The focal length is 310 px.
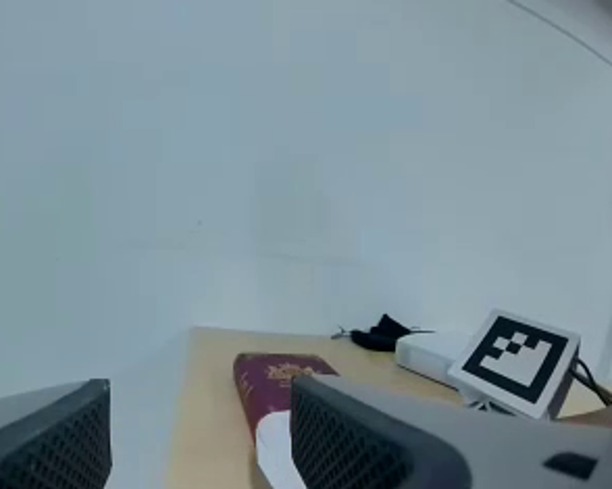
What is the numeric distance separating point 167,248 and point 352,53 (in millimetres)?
820

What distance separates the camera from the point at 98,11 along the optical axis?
0.674 meters

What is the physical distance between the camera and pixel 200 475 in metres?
0.276

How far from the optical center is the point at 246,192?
83.4 centimetres

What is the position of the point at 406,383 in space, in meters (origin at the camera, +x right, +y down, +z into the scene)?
(0.211, 0.274, 0.631)

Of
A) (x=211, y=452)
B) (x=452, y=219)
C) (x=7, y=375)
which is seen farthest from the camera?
(x=452, y=219)

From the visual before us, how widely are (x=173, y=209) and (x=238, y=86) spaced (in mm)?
397

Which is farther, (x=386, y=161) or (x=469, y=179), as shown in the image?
(x=469, y=179)

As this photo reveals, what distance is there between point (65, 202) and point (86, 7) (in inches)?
25.44

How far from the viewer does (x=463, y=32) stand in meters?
1.072

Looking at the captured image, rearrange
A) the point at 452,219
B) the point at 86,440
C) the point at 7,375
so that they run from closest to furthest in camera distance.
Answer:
the point at 86,440
the point at 7,375
the point at 452,219

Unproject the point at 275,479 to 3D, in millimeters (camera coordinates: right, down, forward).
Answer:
(-14, 213, 255)

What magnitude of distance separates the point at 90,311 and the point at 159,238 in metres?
0.287

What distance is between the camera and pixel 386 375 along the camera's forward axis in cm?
66.2

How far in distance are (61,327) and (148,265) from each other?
1.059 ft

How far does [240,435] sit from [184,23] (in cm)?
102.1

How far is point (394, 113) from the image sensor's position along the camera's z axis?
0.970m

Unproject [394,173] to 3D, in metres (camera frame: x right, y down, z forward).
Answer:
(0.270, -0.207, 0.970)

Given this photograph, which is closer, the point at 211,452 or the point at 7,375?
the point at 211,452

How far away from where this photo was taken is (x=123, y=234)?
0.733 metres

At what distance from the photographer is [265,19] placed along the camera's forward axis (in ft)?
2.750

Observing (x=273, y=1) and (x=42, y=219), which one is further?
(x=273, y=1)

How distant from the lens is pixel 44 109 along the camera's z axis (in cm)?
64.0
